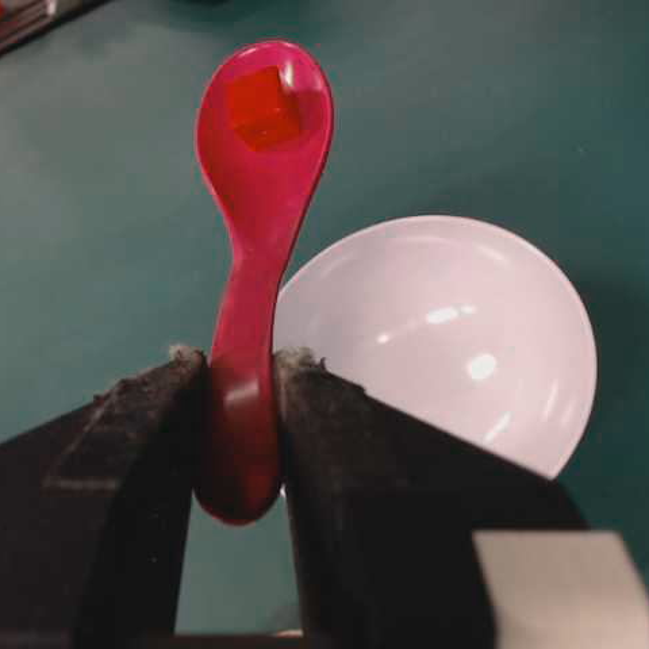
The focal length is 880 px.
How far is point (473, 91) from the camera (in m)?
0.510
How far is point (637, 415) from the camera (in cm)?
39.8
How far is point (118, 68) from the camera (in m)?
0.639
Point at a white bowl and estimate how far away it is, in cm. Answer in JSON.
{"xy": [442, 314], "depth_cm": 43.1}
